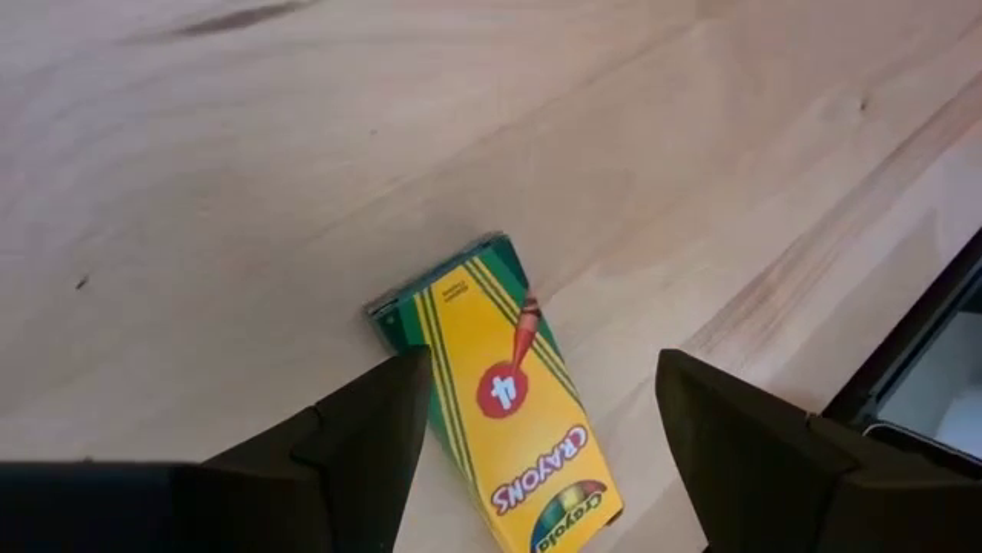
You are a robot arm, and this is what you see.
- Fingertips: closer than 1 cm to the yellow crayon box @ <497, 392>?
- No.
